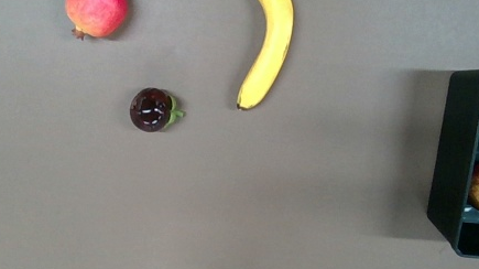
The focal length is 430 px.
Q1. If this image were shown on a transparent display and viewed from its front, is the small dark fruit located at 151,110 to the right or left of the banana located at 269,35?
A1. Left

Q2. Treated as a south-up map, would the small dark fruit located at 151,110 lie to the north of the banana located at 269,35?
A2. Yes

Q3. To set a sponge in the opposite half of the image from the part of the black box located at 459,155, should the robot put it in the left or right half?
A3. Left

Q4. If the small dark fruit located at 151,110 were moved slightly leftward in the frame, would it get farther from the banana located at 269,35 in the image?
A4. Yes

